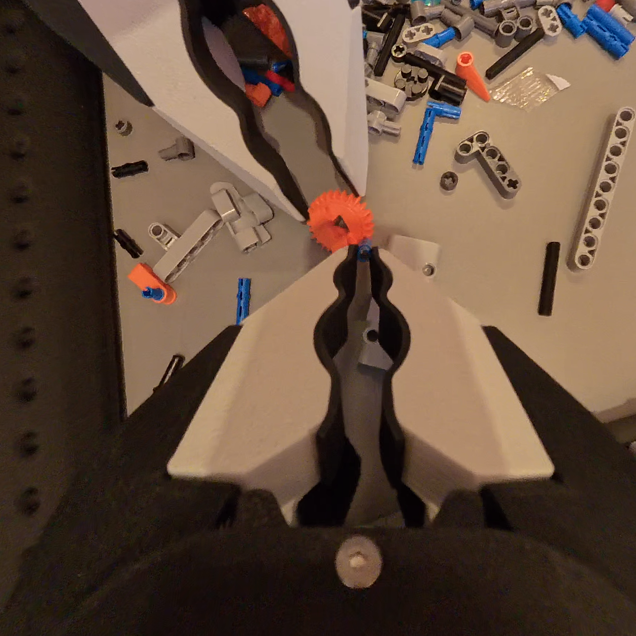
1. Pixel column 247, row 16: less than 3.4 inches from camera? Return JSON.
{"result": false}
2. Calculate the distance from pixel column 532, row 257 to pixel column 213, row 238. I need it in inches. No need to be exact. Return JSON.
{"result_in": 6}
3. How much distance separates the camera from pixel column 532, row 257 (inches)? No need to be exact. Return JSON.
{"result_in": 6}
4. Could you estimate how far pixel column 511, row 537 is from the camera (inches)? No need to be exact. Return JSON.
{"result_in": 2}
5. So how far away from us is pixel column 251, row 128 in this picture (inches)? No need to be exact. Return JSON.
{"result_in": 5}
